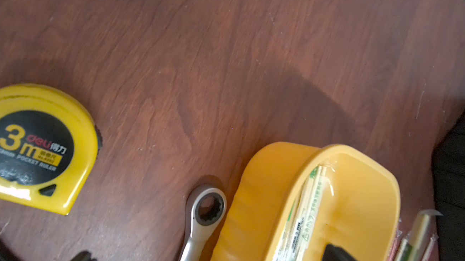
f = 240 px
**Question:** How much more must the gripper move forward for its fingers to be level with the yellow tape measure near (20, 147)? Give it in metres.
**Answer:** 0.031 metres

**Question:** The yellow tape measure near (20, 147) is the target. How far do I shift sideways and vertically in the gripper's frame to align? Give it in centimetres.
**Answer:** 9.0 centimetres to the left, 2.6 centimetres up

